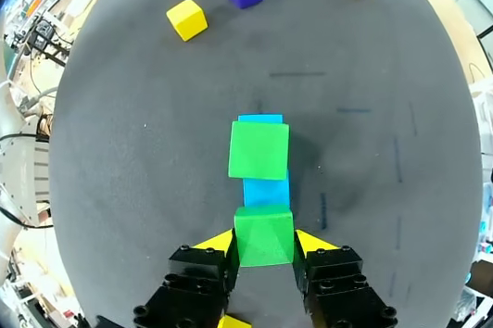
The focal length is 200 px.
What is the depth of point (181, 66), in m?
0.161
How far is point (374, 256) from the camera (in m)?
0.158
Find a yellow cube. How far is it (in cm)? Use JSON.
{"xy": [187, 17], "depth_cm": 13.4}
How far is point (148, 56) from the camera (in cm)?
16.0
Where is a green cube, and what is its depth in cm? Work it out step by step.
Pixel: (258, 144)
Opposite edges: (230, 149), (287, 152)
Apparent size = √((287 − 230)² + (152 − 149)²) = 57 px
Physical size ≈ 3.0 cm
Depth = focal length × physical size ÷ apparent size = 200 × 3.0 ÷ 57 = 10.5 cm
